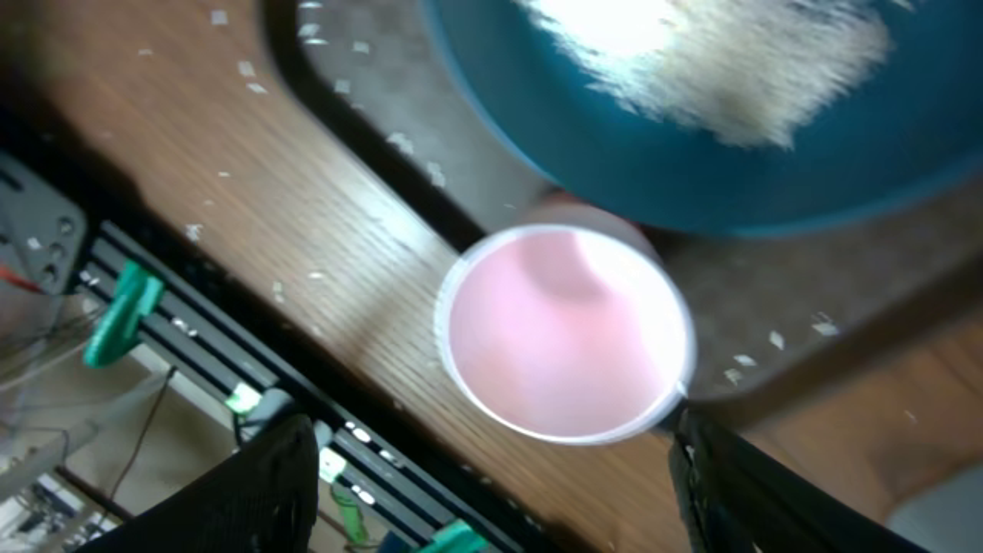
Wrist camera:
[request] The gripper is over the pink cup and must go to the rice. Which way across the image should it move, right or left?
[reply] right
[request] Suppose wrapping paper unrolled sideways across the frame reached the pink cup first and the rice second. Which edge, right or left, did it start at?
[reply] left
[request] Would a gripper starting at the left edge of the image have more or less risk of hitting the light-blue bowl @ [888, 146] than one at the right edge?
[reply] less
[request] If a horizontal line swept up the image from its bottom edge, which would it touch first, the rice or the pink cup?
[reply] the pink cup
